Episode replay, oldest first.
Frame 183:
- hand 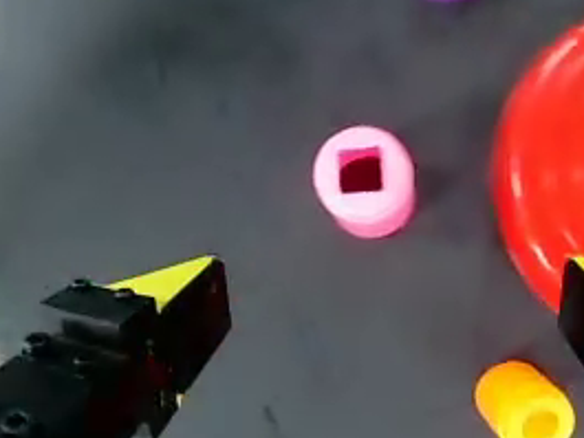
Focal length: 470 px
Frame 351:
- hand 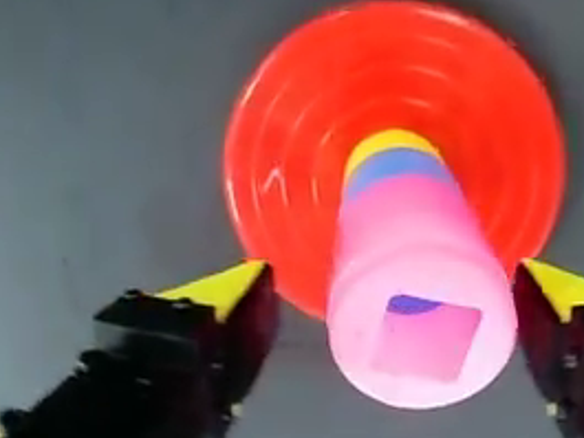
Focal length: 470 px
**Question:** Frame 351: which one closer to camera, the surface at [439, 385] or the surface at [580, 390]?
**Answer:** surface at [580, 390]

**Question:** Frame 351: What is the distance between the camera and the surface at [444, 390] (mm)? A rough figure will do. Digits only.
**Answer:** 116

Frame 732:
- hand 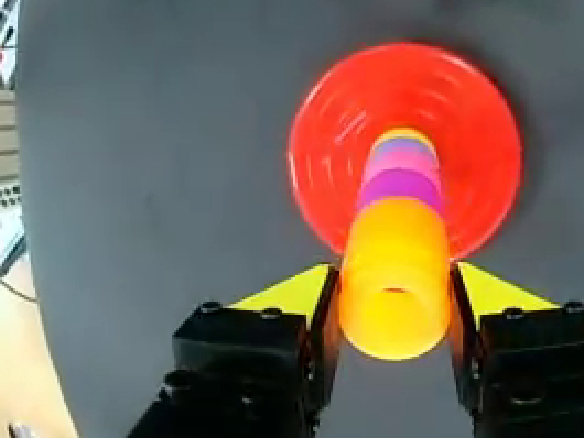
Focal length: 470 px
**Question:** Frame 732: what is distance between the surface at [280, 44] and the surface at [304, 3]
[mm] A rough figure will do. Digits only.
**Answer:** 38

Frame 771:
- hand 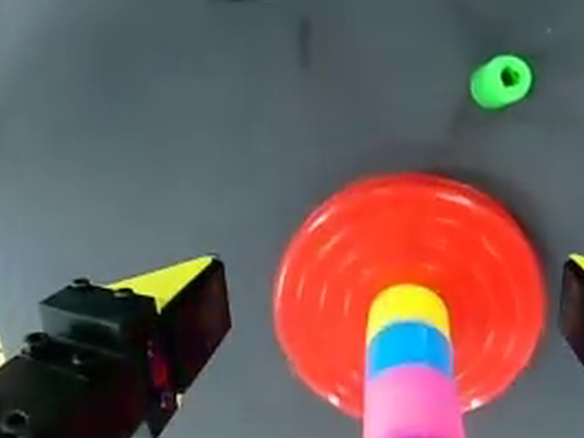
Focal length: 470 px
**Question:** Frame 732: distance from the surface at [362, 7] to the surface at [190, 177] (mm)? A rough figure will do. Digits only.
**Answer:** 201

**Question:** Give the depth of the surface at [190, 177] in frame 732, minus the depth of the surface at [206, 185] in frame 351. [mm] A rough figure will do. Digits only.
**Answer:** 139

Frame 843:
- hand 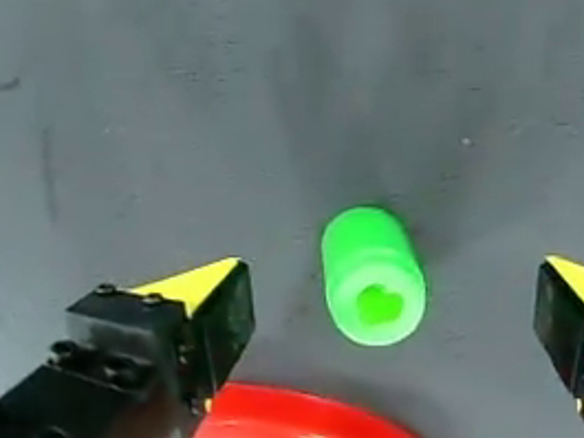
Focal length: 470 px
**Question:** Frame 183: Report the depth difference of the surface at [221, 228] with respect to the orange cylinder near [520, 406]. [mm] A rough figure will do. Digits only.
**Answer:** 95

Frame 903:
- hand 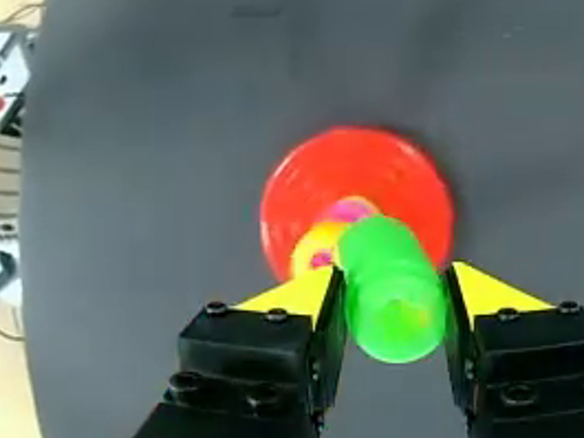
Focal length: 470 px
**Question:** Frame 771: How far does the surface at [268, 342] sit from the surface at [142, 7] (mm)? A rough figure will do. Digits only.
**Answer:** 255

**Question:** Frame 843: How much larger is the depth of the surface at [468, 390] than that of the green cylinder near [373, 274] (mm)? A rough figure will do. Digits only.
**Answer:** 59

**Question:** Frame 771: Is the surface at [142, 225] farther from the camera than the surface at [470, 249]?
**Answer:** yes

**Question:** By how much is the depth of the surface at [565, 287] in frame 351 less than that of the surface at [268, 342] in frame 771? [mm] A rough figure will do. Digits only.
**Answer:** 243

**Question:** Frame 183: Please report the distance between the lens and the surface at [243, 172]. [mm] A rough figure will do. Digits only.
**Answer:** 237

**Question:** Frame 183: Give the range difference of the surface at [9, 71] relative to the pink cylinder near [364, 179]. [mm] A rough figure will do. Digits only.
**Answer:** 116

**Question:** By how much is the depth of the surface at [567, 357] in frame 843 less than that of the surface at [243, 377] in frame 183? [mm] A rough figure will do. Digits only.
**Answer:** 139

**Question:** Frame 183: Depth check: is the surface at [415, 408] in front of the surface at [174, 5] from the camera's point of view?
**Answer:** yes

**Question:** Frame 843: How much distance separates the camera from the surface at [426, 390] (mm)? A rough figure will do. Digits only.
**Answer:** 166

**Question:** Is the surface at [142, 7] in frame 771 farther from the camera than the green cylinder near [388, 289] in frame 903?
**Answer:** yes

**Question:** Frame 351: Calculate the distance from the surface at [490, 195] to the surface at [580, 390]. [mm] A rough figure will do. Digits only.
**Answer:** 155

